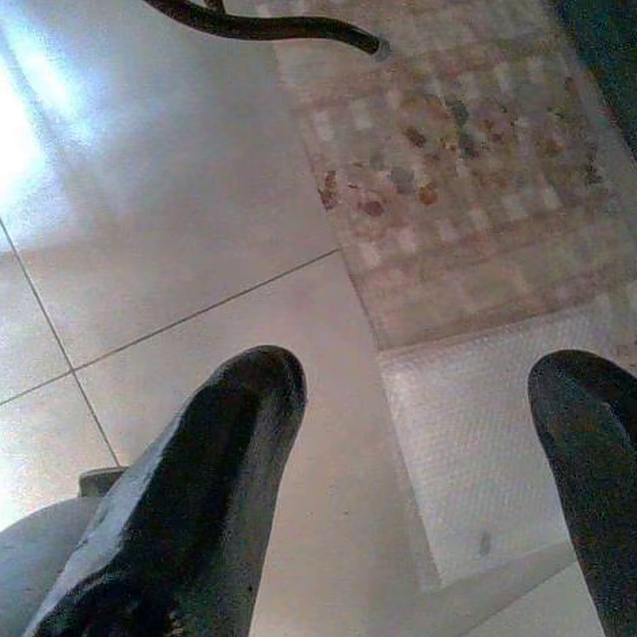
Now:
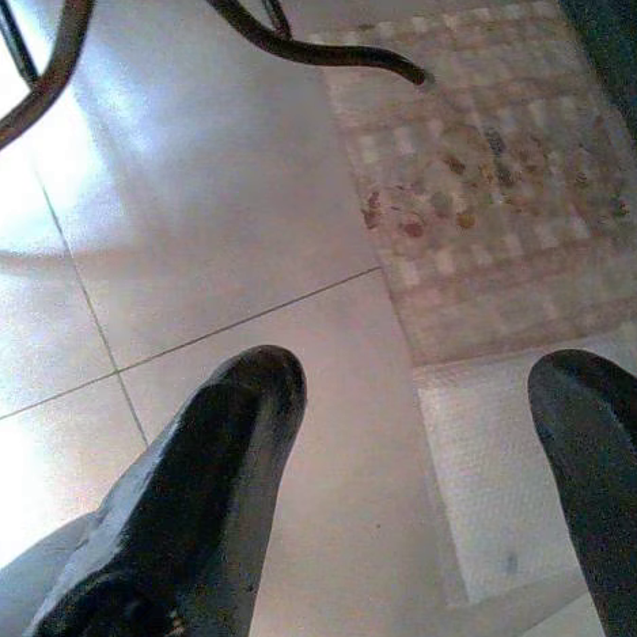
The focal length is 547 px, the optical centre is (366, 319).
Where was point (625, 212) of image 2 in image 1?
[597, 178]
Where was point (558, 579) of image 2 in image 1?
[531, 559]
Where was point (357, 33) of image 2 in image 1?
[307, 1]
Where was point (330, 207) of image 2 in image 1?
[284, 189]
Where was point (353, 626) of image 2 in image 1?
[325, 612]
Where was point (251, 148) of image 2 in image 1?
[199, 132]
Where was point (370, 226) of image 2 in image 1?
[327, 206]
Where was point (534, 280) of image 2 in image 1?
[502, 255]
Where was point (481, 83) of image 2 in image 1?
[441, 48]
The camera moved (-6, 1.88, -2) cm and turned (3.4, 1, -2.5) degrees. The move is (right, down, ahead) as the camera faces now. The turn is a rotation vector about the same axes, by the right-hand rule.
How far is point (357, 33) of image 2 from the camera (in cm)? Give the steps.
In image 1: (307, 1)
Lens distortion: small
Corrected for the turn = (307, 1) rotated by (-3.4, -1, 2.5) degrees = (312, 40)
Shift in x = 312 - 357 = -45 px
Pixels from centre = 312 - 366 = -54 px
Depth = (focal length * move right - pixels from centre * move ahead) / shift = (547 * (-6) - (-54) * (-2)) / (-45) = (-3282 - 108) / (-45) = -3390 / (-45) = 75.3 cm
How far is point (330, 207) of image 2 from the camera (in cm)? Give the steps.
In image 1: (284, 189)
Lens distortion: small
Corrected for the turn = (284, 189) rotated by (-3.4, -1, 2.5) degrees = (280, 219)
Shift in x = 280 - 330 = -50 px
Pixels from centre = 280 - 366 = -86 px
Depth = (focal length * move right - pixels from centre * move ahead) / shift = (547 * (-6) - (-86) * (-2)) / (-50) = (-3282 - 172) / (-50) = -3454 / (-50) = 69.1 cm
